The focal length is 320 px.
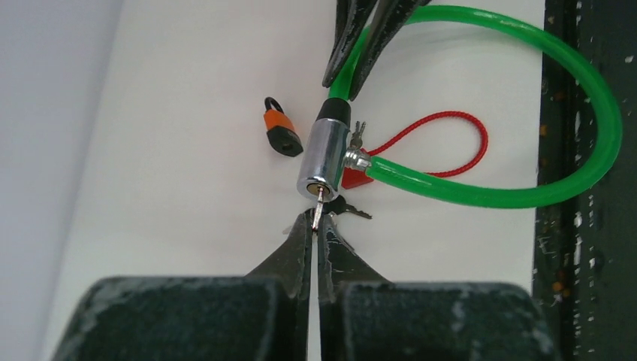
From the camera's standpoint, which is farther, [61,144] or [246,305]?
[61,144]

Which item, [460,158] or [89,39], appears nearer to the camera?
[460,158]

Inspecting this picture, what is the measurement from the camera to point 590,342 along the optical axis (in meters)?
0.225

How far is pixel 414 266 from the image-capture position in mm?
293

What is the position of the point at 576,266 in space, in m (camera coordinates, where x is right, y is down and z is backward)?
(0.189, 0.063, -0.236)

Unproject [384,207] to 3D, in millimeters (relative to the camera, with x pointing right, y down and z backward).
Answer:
(62, 26, -315)

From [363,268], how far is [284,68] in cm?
36.6

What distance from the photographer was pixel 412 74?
32.6cm

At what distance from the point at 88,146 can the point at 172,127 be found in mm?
234

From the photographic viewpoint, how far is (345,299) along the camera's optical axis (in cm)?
3.8

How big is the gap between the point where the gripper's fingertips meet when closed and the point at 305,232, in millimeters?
35

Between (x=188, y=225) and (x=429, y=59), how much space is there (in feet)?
1.178

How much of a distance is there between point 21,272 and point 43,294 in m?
0.054

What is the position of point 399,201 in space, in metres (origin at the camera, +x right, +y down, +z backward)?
(0.075, 0.019, -0.310)

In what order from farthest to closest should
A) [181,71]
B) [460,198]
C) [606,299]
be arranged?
[181,71]
[606,299]
[460,198]

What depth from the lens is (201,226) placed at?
426 mm

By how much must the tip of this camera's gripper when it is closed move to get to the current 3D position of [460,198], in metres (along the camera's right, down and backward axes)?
(0.076, -0.009, -0.020)

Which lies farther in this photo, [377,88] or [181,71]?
[181,71]

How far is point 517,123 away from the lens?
0.273 meters

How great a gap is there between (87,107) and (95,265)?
296mm

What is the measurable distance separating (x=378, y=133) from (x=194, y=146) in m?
0.273

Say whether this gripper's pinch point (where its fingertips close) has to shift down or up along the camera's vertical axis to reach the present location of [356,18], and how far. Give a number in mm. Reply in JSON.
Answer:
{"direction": "up", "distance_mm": 103}

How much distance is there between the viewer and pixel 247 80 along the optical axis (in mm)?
434

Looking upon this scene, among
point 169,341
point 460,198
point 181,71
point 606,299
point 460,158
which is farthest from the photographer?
point 181,71

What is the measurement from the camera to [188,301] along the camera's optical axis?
0.033 m

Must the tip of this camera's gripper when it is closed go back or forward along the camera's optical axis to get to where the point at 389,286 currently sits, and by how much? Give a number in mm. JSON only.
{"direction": "back", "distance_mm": 115}

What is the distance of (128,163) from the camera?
52.8 cm
